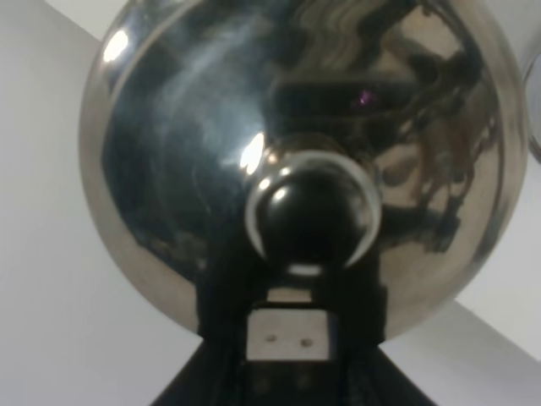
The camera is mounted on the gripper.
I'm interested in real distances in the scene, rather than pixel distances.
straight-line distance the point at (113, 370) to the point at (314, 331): 30.3 cm
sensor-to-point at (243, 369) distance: 9.1 cm
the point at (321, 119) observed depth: 9.2 cm
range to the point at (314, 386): 8.8 cm
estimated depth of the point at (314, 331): 9.7 cm
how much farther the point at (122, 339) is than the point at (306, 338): 26.9 cm
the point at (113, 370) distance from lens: 36.0 cm
